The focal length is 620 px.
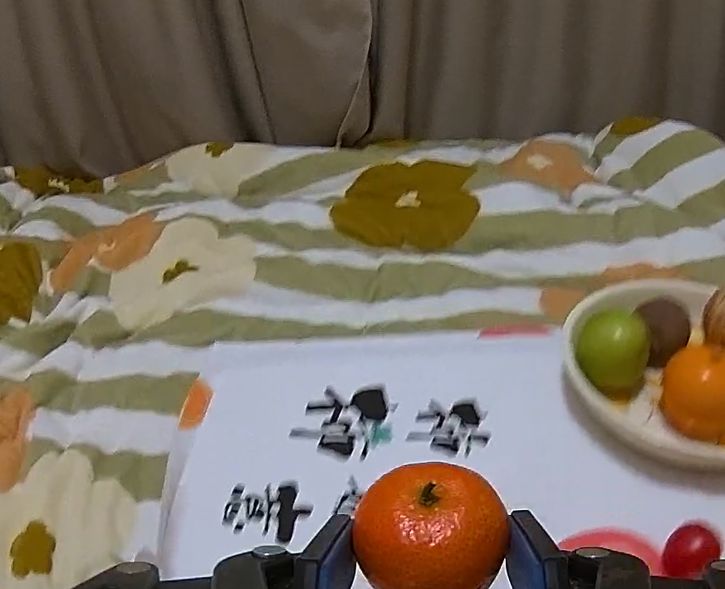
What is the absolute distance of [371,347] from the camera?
19.05 inches

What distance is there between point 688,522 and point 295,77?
1187 mm

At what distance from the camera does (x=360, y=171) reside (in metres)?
1.186

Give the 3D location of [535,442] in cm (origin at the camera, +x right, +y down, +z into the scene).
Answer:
(11.0, 9.4, 37.8)

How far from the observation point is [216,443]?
407 millimetres

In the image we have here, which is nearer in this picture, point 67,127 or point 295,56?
point 295,56

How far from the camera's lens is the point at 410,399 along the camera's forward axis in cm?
42.8

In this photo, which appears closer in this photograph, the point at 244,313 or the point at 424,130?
the point at 244,313

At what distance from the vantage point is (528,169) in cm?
116.5

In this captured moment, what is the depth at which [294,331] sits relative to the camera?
2.763 feet

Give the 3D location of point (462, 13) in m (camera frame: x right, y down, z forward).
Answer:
(0.205, -0.634, 1.274)

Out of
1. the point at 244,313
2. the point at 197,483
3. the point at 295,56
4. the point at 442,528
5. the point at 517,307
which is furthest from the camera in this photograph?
the point at 295,56

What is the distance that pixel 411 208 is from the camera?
1051 mm

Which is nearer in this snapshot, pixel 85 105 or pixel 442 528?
pixel 442 528

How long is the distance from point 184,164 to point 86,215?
10.14 inches

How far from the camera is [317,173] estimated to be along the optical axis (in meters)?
1.215

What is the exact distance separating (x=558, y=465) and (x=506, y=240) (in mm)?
618

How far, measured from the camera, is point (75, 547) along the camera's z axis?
56.8 cm

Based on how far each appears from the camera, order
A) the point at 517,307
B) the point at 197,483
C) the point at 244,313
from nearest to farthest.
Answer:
the point at 197,483 → the point at 517,307 → the point at 244,313

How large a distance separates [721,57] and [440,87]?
70.5 cm

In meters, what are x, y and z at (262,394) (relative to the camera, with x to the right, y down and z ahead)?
(-0.073, 0.071, 0.446)

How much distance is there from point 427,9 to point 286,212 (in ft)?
1.939

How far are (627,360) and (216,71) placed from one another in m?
1.242
